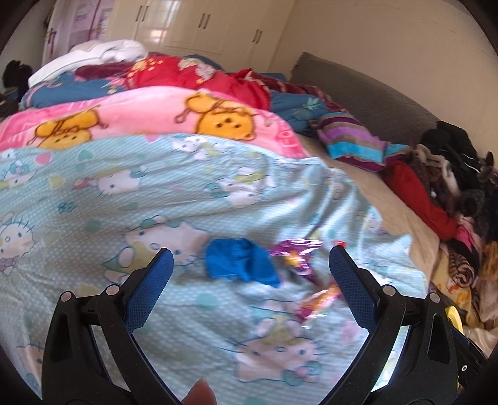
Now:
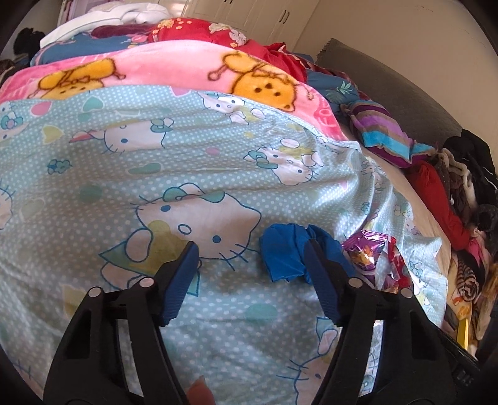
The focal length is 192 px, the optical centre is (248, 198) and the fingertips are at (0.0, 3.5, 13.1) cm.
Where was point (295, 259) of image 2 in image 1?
[229, 263]
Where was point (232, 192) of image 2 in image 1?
[188, 219]
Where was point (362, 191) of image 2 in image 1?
[314, 203]
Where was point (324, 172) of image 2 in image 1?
[275, 192]
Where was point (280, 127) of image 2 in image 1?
[238, 158]
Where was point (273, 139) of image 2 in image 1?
[230, 170]
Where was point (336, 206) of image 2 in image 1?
[281, 221]
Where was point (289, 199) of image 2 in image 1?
[234, 220]
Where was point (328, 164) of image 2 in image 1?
[282, 184]
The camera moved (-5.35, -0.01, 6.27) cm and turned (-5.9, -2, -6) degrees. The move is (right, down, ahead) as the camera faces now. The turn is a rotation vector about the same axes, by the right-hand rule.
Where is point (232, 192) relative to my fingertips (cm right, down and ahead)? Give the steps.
In image 1: (188, 219)
Lens distortion: too large to triangulate
Depth by eye ≈ 16.9 cm
Right of the camera = (x − centre x) × depth ÷ focal length = (232 − 248) × 16.9 ÷ 192 = -1.4 cm
Down from the camera = (y − centre y) × depth ÷ focal length = (192 − 198) × 16.9 ÷ 192 = -0.5 cm
Offset = (right, down, depth) − fingertips = (-1.4, -0.5, 16.9) − (0.0, 3.5, 13.1) = (-1.4, -4.0, 3.8) cm
Is that point where the fingertips would close? no
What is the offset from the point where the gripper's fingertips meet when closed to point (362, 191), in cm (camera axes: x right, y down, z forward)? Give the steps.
In image 1: (314, 203)
Lens distortion: too large to triangulate
Depth by eye ≈ 27.1 cm
Right of the camera ≈ 18.4 cm
Down from the camera ≈ -1.1 cm
Offset = (right, down, depth) − fingertips = (18.4, -1.1, 27.1) − (0.0, 3.5, 13.1) = (18.4, -4.6, 14.0) cm
Is that point where the fingertips would close? no
